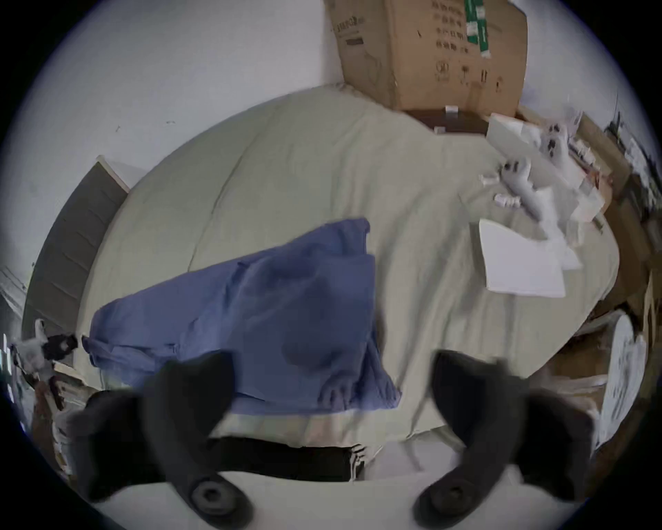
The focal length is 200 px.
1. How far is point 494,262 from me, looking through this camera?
6.6 in.
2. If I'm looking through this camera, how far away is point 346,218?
8.5 in.
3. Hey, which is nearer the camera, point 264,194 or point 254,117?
Point 264,194.
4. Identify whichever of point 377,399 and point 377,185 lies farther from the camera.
Point 377,185.
